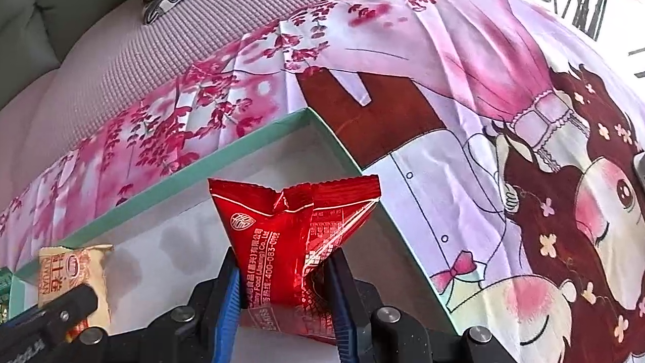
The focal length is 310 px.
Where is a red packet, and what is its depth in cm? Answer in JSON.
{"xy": [290, 237], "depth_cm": 10.9}
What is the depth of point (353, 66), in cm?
23.6
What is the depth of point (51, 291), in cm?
15.0
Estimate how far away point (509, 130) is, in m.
0.160
